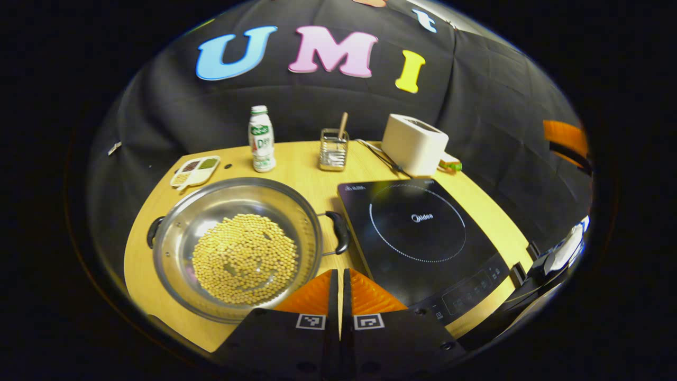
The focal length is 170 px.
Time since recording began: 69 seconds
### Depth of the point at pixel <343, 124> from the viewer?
46.1 centimetres, roughly.

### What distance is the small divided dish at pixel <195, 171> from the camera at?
Somewhere near 36.9 centimetres.

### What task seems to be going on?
Cooking or preparing food

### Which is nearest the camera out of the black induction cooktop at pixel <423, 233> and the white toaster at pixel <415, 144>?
The black induction cooktop, by the look of it.

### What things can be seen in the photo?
A metal pot of small yellow pieces, a black Midea cooktop, a white bottle, a divided dish, a small container with a stick in it, a white box-shaped appliance and colourful letters on a dark cloth.

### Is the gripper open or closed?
Nearly or fully closed

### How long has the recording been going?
The recording has been going for 69 seconds.

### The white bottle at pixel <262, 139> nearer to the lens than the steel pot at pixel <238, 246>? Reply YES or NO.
NO

